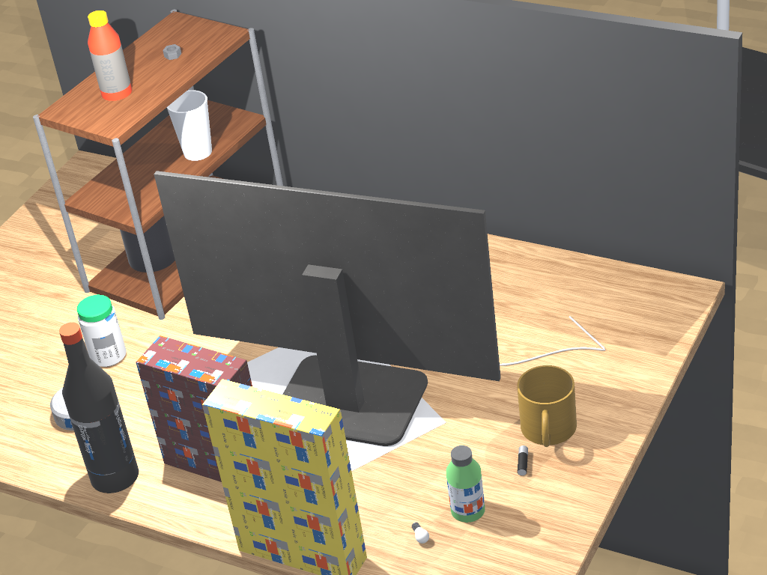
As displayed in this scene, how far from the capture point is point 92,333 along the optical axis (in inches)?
106.40

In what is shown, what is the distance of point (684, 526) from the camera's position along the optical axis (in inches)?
125.24

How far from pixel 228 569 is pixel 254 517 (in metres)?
1.115

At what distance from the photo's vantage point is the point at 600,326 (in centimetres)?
269.1

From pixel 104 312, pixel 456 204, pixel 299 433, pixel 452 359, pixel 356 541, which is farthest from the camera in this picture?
pixel 456 204

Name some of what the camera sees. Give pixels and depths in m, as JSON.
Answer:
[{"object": "battery", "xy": [522, 460], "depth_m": 2.456}, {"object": "bottle", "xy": [465, 486], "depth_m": 2.345}]

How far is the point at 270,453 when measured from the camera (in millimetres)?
2215

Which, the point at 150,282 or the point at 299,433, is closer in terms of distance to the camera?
the point at 299,433

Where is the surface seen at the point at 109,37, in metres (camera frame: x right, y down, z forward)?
(-0.439, -0.402, 2.638)

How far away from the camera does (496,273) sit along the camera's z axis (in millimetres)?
2829

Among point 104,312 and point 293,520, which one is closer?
point 293,520

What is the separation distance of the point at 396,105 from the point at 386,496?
0.740m

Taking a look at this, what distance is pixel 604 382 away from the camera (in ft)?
8.492

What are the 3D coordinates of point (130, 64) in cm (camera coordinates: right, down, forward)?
(-42.8, -37.7, 278.5)

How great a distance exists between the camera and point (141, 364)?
7.945 ft

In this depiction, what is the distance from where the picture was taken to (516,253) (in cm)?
286.6

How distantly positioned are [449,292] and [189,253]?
420mm

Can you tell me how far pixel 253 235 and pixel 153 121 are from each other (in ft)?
2.546
